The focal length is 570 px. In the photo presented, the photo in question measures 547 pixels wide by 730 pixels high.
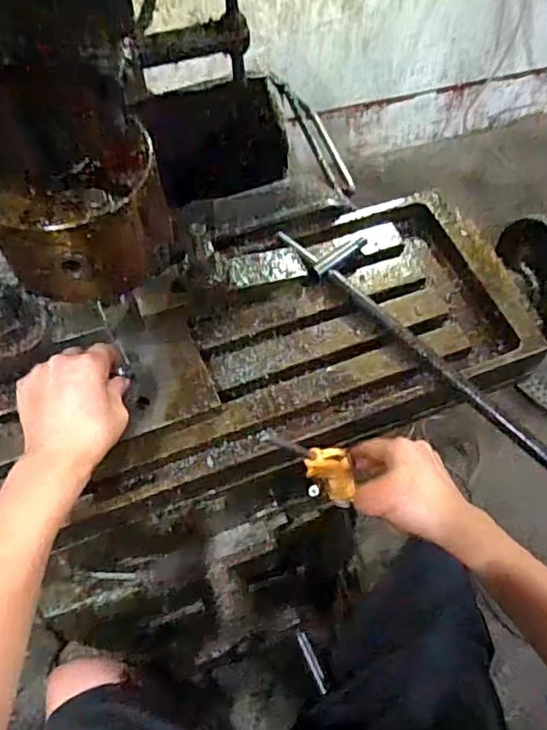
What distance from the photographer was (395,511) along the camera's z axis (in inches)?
17.85

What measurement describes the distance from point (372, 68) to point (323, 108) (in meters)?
0.178

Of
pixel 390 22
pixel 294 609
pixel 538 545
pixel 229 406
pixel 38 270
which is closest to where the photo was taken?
pixel 38 270

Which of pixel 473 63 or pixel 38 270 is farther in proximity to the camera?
pixel 473 63

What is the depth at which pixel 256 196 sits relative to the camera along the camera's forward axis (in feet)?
2.094

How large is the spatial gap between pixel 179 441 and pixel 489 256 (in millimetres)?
391

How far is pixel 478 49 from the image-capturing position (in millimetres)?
1857

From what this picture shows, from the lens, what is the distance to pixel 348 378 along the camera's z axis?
550mm

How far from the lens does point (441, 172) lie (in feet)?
7.230

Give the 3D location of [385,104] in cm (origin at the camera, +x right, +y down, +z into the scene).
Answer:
(36.8, -82.4, 196.6)

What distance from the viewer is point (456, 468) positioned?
58.49 inches

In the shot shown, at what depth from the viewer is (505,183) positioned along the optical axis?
213.8cm

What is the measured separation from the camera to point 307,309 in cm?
59.7

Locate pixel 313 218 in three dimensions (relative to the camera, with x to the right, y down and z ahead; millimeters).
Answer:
(47, -157, 659)

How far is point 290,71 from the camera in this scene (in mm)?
1739

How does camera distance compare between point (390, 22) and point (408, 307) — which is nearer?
point (408, 307)

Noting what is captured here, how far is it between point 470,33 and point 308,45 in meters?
0.508

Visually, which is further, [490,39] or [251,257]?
[490,39]

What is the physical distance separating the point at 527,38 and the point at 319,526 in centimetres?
175.0

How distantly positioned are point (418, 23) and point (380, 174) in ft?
1.496

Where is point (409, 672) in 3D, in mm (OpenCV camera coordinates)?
(143, 323, 554)

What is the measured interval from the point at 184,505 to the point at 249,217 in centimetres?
30.9

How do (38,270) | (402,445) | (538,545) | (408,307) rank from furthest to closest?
(538,545)
(408,307)
(402,445)
(38,270)
